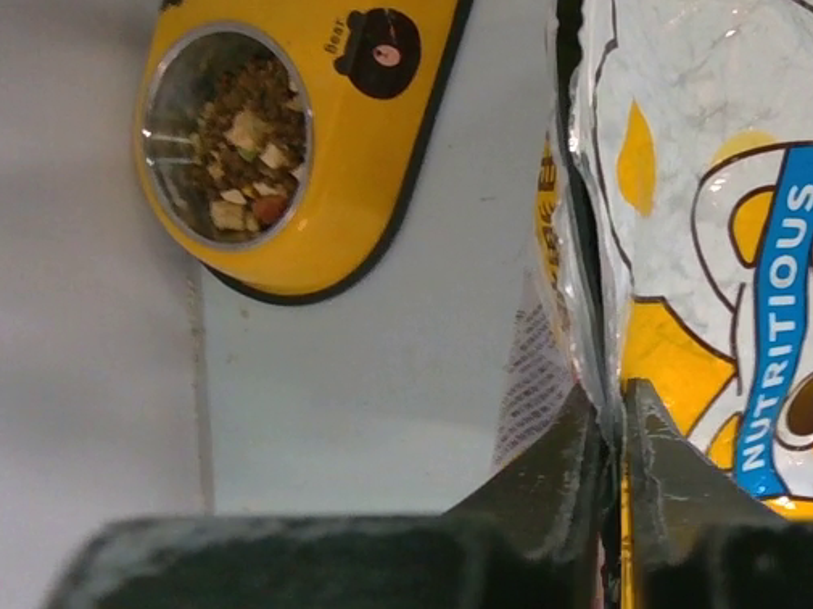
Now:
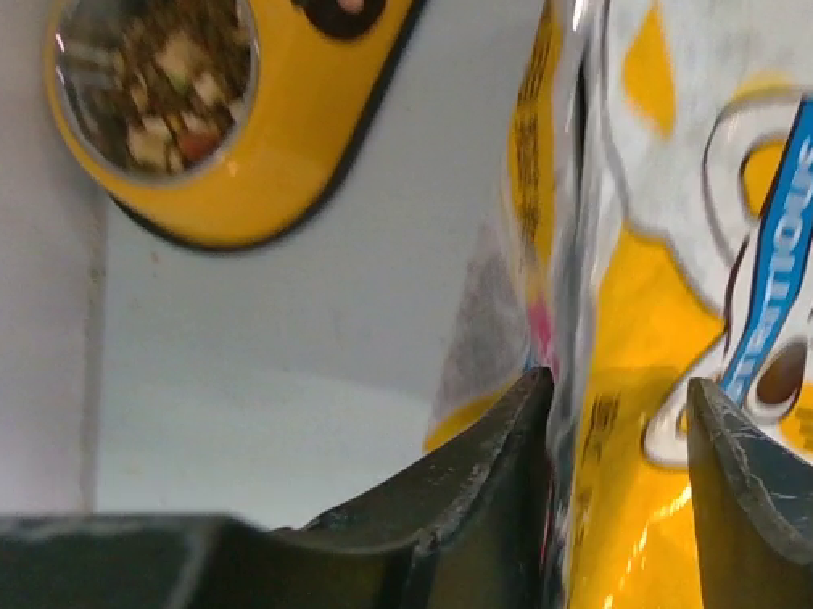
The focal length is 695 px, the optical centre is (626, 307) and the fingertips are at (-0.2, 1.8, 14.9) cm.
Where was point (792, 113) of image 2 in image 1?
[778, 162]
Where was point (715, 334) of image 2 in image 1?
[726, 374]
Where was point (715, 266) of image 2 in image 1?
[716, 314]
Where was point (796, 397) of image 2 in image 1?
out of view
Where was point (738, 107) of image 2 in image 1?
[720, 169]
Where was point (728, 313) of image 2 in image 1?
[735, 353]
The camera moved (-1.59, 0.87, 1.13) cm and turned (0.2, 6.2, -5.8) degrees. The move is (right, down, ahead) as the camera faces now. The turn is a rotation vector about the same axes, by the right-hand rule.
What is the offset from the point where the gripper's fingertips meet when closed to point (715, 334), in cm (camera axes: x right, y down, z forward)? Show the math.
Same point in image 1: (726, 374)
Lens distortion: small
With the camera's turn undone = (726, 374) rotated by (-0.2, -6.2, 5.8) degrees = (643, 382)
Disparity in x = 643 - 715 = -72 px
Pixels from centre = 643 - 626 = 17 px
Depth = (focal length * move right - pixels from centre * move ahead) / disparity = (695 * (-1.59) - 17 * 1.13) / (-72) = (-1105.05 - 19.21) / (-72) = -1124.26 / (-72) = 15.6 cm
Right of the camera = (x - centre x) * depth / focal length = (715 - 626) * 15.6 / 695 = 2.0 cm
Down from the camera = (y - centre y) * depth / focal length = (334 - 307) * 15.6 / 695 = 0.6 cm
From the fingertips = (right, down, depth) - fingertips = (2.0, 0.6, 15.6) - (-0.2, 1.8, 14.9) = (2.2, -1.2, 0.7) cm
Between the fingers? maybe
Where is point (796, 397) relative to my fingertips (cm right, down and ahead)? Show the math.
Same point in image 1: out of view, so can't triangulate
Depth by eye: about 19.7 cm
Right of the camera = (x - centre x) * depth / focal length = (796 - 626) * 19.7 / 695 = 4.8 cm
Down from the camera = (y - centre y) * depth / focal length = (397 - 307) * 19.7 / 695 = 2.6 cm
From the fingertips = (right, down, depth) - fingertips = (4.8, 2.6, 19.7) - (-0.2, 1.8, 14.9) = (5.0, 0.8, 4.8) cm
Between the fingers? no
